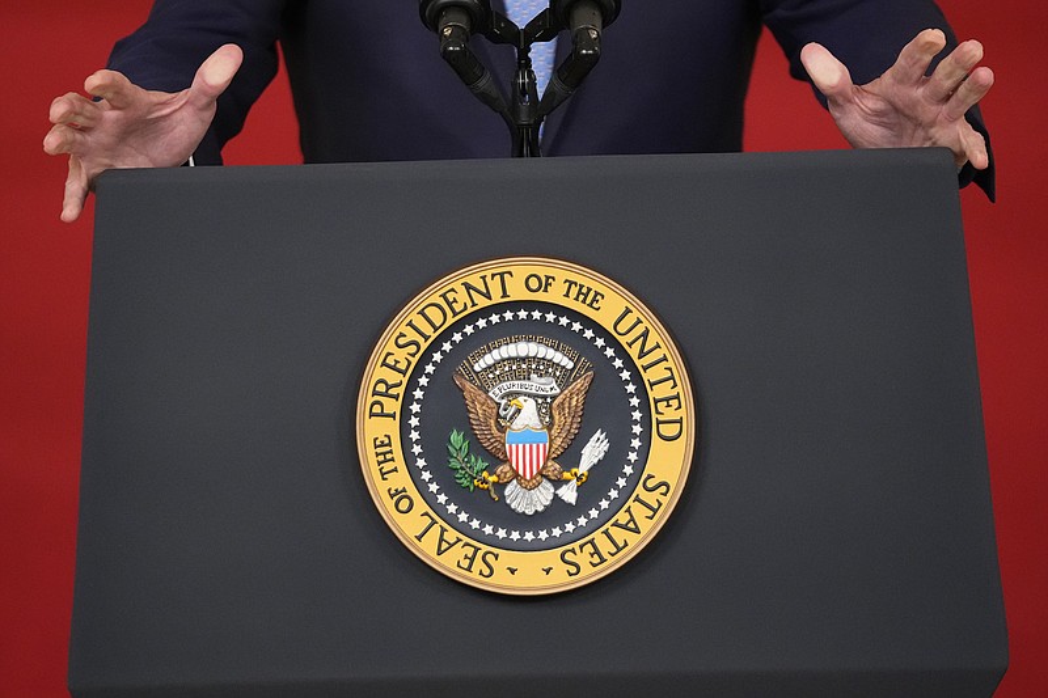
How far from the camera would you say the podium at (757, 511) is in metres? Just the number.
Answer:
2.11
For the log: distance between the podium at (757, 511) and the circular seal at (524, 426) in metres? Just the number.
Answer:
0.24
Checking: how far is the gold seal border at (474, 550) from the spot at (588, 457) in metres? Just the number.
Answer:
0.14
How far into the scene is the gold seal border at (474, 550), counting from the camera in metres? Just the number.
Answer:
2.09
